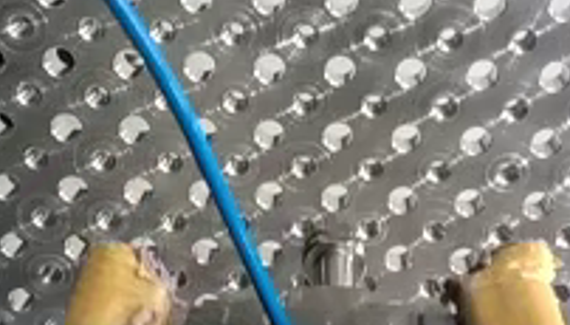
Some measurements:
**Question:** How far from the camera would you say the spot at pixel (21, 89) is?
a. 37.6 cm
b. 86.8 cm
c. 57.1 cm
d. 24.7 cm
**Answer:** d

**Question:** In this image, is the spot at pixel (52, 103) over 20 cm away from the camera?
a. No
b. Yes
**Answer:** b

**Question:** How far from the camera would you say the spot at pixel (529, 111) is?
a. 23.9 cm
b. 34.6 cm
**Answer:** a

**Question:** Please tell me the depth of the spot at pixel (46, 224) as seen from the camera.
a. 13.6 cm
b. 26.5 cm
**Answer:** b

**Question:** How far does the camera sit from the spot at pixel (551, 207)?
a. 12.1 cm
b. 107.9 cm
c. 52.0 cm
d. 25.1 cm
**Answer:** d

